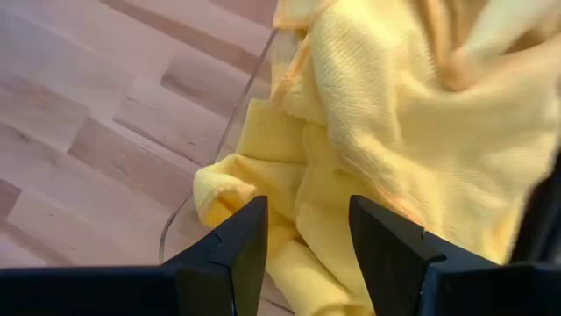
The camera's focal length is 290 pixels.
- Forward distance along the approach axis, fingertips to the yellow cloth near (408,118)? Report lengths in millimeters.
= 35
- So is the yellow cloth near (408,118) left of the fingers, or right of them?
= right
